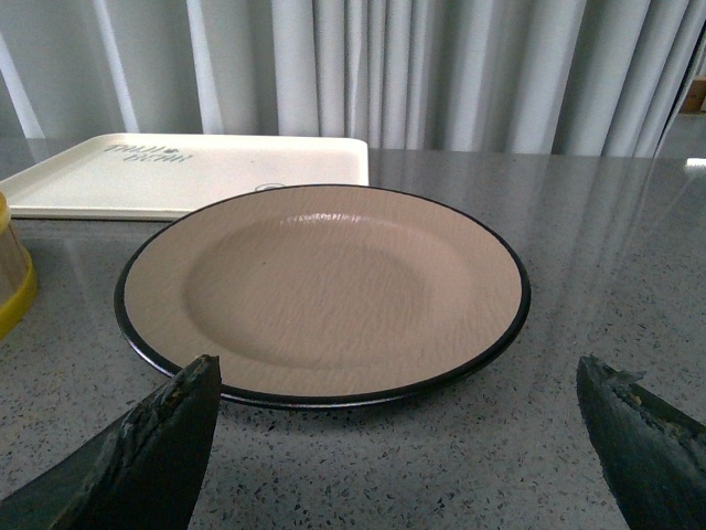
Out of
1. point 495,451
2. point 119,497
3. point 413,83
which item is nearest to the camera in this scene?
point 119,497

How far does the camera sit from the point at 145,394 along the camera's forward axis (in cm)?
22.3

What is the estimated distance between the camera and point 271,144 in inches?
24.18

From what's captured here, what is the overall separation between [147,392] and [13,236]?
15.8 cm

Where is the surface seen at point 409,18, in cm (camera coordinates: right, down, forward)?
(7.1, -31.7, 54.7)

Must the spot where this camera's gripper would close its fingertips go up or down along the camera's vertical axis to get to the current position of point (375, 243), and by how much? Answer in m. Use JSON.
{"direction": "up", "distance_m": 0.042}

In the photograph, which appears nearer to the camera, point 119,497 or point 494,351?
point 119,497

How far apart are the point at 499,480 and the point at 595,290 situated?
0.624 feet

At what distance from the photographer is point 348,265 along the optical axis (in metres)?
0.30

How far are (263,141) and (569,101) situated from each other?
1.442ft

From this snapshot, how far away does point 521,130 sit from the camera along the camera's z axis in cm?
63.5

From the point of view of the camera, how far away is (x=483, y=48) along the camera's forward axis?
22.33 inches

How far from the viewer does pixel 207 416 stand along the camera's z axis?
0.301 ft

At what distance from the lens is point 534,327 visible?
278 mm

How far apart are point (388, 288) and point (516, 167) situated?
389 millimetres

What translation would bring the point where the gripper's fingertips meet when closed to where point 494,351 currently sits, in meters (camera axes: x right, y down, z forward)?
(0.052, 0.012, 0.086)

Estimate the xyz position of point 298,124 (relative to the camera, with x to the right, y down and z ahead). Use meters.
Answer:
(-0.079, -0.209, 0.627)

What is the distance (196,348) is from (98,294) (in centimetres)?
15.3

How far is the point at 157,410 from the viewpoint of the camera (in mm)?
77

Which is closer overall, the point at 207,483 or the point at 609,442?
the point at 609,442

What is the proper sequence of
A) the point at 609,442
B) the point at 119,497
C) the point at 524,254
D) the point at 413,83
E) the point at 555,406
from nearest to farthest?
the point at 119,497
the point at 609,442
the point at 555,406
the point at 524,254
the point at 413,83

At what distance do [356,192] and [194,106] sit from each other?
435mm

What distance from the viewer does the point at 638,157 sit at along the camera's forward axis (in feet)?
2.04

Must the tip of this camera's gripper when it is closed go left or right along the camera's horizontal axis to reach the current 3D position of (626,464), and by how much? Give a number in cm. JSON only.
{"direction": "right", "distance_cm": 4.4}

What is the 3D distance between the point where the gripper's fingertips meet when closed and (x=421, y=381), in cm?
7.6

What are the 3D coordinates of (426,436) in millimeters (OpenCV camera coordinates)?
(34, 77, 203)

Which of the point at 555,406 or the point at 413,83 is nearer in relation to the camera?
the point at 555,406
